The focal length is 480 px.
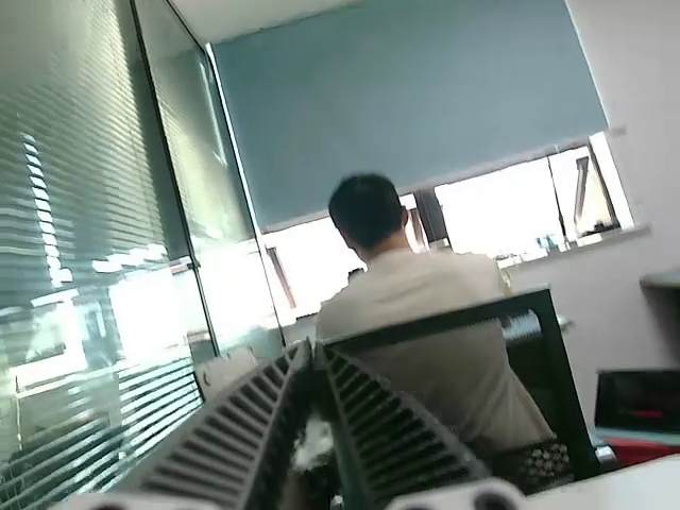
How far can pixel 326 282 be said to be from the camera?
2479 millimetres

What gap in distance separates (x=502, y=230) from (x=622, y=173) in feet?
2.008

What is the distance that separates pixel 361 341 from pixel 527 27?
214.6cm

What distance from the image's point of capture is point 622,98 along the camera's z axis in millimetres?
2342

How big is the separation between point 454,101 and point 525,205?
63.2cm

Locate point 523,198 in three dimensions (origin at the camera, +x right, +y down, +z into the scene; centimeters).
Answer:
(91.8, -28.9, 243.2)

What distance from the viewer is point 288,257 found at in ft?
8.140

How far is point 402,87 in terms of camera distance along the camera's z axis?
7.750 feet

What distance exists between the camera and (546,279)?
233.0 cm

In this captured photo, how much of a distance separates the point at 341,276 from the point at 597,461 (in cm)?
174.2

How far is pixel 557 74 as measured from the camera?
2.327 metres

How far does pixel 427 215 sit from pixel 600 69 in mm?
1093

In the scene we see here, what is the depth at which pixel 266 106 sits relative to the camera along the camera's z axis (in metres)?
2.401

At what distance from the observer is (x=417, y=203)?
243.4cm

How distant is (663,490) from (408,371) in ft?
1.378

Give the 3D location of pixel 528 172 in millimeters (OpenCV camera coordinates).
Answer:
(945, -418, 2431)

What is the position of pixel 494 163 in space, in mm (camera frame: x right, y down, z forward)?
(740, -446, 2326)

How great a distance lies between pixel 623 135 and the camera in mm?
2328
